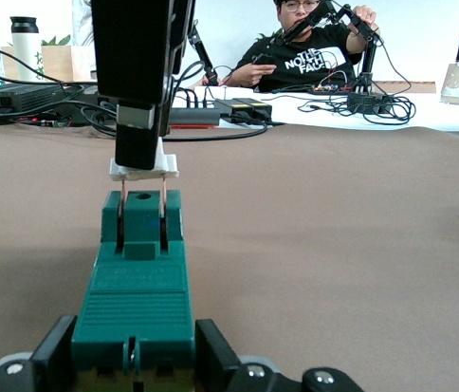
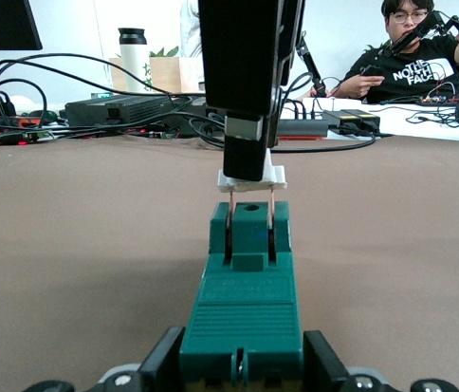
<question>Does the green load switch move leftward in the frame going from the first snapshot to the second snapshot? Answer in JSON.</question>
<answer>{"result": "no"}</answer>
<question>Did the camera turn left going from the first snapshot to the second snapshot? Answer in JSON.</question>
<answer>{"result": "yes"}</answer>
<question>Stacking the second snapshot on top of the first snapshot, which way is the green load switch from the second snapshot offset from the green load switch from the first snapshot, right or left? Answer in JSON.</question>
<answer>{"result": "right"}</answer>
